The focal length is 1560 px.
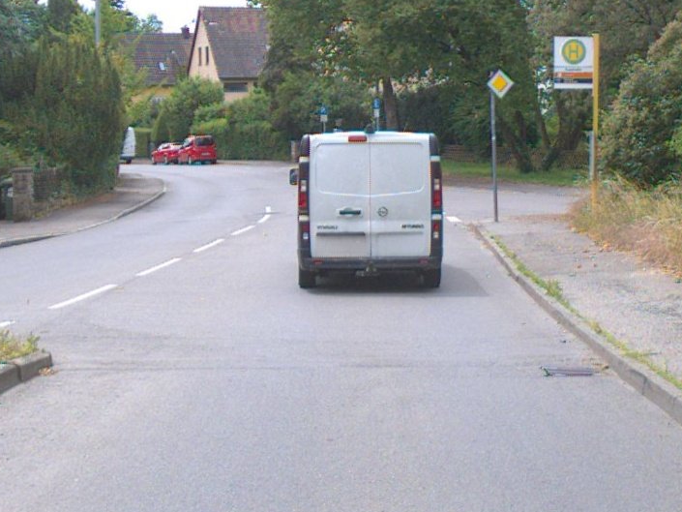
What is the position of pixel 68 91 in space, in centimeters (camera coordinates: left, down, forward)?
(801, -461, 4587)

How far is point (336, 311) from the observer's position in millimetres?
16848

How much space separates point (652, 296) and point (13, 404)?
26.6 ft

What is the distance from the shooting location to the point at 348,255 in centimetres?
1898

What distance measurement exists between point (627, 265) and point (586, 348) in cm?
742

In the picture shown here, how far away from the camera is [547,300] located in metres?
17.6

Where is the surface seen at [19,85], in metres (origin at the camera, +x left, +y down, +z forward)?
(9.68, -4.91, 47.22)

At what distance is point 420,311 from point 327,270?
8.87 ft

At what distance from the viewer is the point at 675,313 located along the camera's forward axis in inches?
581

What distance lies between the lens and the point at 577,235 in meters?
26.7

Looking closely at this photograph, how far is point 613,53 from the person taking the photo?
3271cm

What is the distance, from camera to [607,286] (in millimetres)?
17933

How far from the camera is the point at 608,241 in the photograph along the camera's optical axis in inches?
976

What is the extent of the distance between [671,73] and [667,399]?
1916 cm

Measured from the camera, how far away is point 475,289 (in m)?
19.2

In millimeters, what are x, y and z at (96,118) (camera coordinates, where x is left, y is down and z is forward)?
(7293, -3915, 46738)

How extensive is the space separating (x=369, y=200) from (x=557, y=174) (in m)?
39.2

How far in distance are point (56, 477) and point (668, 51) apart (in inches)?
950
